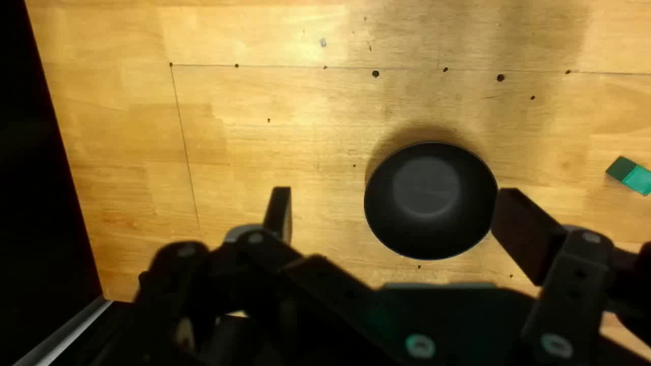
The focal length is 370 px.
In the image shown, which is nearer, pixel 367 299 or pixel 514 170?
pixel 367 299

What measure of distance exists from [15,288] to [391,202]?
1.920 ft

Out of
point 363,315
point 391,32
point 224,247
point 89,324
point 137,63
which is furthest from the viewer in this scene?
point 89,324

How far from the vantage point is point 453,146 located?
47.9 centimetres

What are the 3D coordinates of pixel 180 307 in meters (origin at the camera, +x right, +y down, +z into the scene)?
(-0.033, 0.028, 0.084)

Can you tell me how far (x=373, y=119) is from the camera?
0.530 metres

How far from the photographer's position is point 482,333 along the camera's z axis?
0.080 meters

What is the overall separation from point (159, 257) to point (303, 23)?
46.9 centimetres

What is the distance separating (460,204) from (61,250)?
0.666 metres

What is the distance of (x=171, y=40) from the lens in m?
0.546

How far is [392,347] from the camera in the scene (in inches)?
2.64

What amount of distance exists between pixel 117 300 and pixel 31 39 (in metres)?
0.483

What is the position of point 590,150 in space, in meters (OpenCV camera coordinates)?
(0.342, -0.045, 0.487)

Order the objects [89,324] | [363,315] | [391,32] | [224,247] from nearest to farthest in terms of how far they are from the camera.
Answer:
1. [363,315]
2. [224,247]
3. [391,32]
4. [89,324]

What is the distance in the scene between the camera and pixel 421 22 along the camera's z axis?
480mm

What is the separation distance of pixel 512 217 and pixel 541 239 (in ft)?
0.064

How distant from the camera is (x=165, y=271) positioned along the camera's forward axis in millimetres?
97

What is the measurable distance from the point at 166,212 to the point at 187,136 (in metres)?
0.150

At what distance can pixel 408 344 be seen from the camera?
67mm

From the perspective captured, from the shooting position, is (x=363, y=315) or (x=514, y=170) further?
(x=514, y=170)

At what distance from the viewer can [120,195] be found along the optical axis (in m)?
0.657

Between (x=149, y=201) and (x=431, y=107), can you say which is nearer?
(x=431, y=107)

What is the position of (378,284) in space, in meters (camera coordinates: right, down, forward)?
(0.084, 0.167, 0.620)
